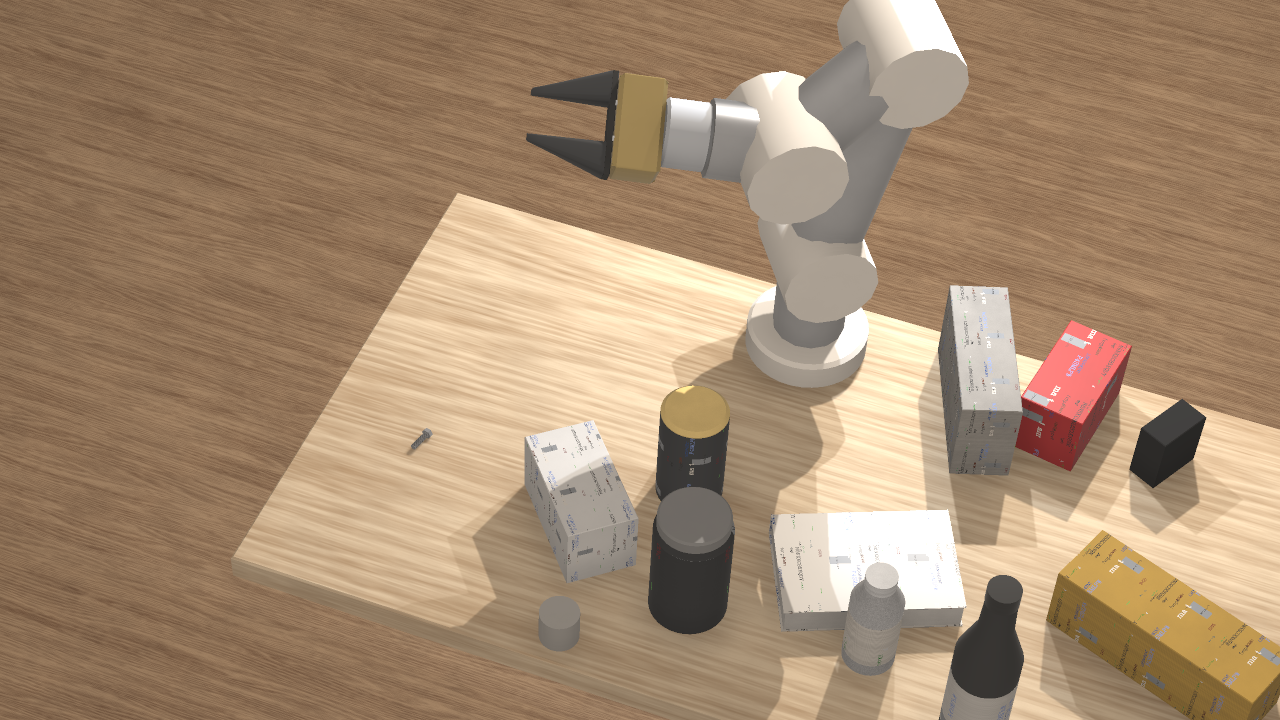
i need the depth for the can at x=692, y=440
~2.30 metres
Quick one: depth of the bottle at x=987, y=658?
~2.08 metres
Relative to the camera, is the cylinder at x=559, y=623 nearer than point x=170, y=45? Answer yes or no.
Yes
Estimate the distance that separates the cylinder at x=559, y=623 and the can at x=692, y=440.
~0.21 metres
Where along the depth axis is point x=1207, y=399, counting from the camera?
~3.40 metres
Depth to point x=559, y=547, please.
~2.31 metres
